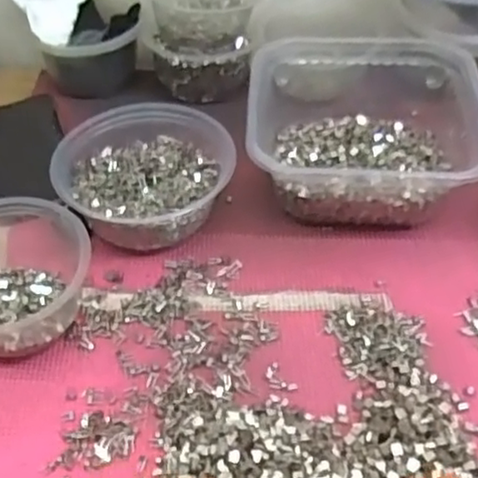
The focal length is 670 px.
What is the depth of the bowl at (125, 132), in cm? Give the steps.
Edge pixels: (49, 166), (236, 166)
Actual size: about 14.5 cm
Size in pixels = 236 - 49 = 187 px
Depth = focal length * actual size / size in pixels = 670 * 14.5 / 187 = 52.0 cm
